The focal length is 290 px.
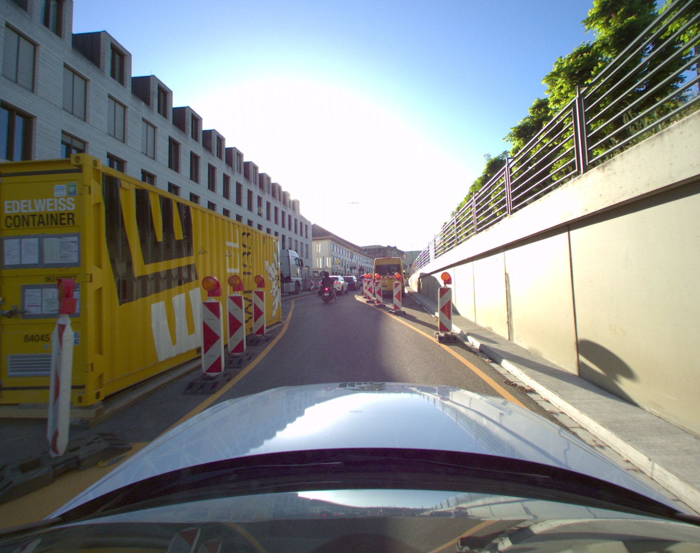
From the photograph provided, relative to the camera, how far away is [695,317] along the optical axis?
2.27m

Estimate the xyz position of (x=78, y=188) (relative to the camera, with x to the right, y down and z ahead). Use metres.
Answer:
(-2.96, -0.95, 3.24)

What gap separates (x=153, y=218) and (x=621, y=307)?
579cm

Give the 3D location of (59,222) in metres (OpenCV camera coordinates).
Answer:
(-2.91, -0.53, 2.98)

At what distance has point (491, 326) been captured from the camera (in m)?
6.54

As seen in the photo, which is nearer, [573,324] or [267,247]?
[573,324]

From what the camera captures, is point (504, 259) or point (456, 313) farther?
point (456, 313)

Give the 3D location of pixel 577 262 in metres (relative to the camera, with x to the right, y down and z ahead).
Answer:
(2.93, -0.17, 3.63)

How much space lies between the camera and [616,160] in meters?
2.84

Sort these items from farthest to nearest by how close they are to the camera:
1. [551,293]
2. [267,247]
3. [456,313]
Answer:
[456,313] > [267,247] > [551,293]

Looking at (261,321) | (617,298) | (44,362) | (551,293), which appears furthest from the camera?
(261,321)

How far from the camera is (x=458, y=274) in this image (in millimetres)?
9250

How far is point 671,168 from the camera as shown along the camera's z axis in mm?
2297

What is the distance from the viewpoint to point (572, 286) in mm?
3727

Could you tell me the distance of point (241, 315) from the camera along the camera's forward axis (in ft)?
17.2

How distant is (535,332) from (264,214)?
3805 centimetres

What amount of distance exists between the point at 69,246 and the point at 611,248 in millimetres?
5947

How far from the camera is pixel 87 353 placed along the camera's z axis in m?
2.61

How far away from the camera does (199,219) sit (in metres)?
5.06

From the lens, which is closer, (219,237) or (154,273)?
(154,273)

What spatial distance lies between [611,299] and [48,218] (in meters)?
6.27

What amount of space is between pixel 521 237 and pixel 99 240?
592 cm

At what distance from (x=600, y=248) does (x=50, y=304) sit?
6186mm
